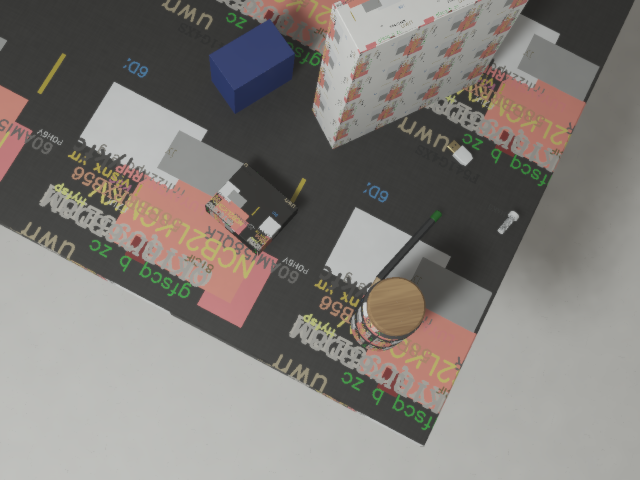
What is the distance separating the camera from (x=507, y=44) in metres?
1.15

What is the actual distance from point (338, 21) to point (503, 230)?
0.36m

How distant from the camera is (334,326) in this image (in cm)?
105.5

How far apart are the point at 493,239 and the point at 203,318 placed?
0.36 m

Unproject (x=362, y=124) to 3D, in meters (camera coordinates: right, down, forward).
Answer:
(0.049, -0.134, 1.062)

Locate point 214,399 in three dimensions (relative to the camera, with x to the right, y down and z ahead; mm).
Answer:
(-205, 310, 1773)

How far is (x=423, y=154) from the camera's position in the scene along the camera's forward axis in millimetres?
1110

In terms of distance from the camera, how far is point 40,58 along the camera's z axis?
1.10 m

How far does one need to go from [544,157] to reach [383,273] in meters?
0.25

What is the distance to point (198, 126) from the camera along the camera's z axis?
109.6cm

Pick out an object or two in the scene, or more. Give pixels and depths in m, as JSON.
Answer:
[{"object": "USB stick", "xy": [460, 153], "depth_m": 1.104}]

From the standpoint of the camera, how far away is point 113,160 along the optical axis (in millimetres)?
1078

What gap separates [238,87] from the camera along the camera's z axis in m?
1.03

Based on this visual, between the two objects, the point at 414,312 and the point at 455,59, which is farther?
the point at 455,59

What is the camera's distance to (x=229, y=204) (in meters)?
1.05

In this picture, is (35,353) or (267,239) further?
(35,353)

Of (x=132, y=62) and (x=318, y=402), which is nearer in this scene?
(x=132, y=62)

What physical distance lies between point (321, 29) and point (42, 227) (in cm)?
41.5
